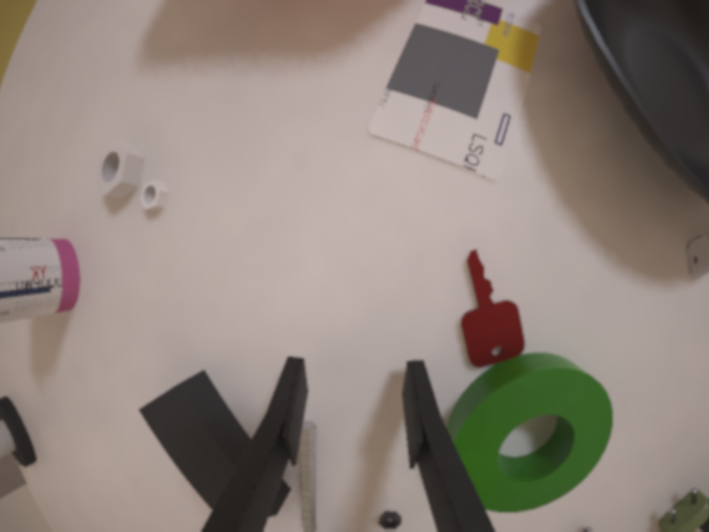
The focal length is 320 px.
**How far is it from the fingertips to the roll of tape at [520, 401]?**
0.060 meters

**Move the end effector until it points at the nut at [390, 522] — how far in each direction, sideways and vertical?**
Right: 0.016 meters and down: 0.081 meters

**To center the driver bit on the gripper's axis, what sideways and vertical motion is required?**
Left: 0.022 meters and down: 0.052 meters

